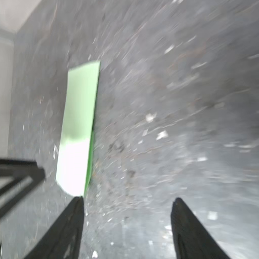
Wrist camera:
right of the claw: the paper seen at column 79, row 118? Reply YES or NO.

NO.

Determine if the end effector, advanced 0.33 m along its pointing direction, would still be short of the paper seen at column 79, row 118. Reply YES or NO.

NO.

